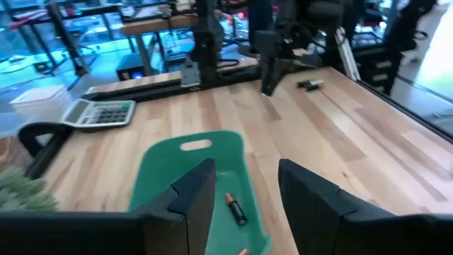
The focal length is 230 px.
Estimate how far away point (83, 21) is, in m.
3.797
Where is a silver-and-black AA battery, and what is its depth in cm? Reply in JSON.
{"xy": [235, 208], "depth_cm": 31.1}
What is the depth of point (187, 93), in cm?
65.0
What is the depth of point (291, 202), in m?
0.090
